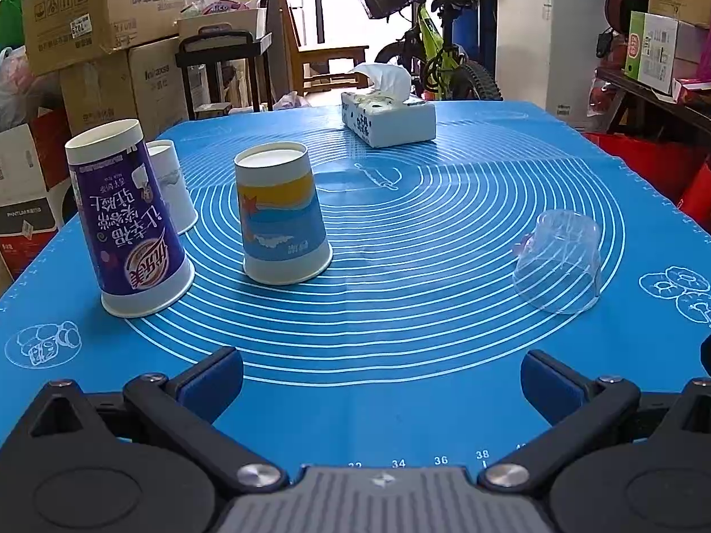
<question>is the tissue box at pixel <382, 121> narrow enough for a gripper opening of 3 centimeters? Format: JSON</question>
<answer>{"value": false}</answer>
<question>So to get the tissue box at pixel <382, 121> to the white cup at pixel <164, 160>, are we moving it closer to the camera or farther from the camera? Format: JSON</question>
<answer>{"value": "closer"}</answer>
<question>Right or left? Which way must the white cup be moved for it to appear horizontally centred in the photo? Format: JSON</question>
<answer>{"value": "right"}</answer>
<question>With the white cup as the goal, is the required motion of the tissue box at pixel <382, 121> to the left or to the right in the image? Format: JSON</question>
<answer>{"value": "left"}</answer>
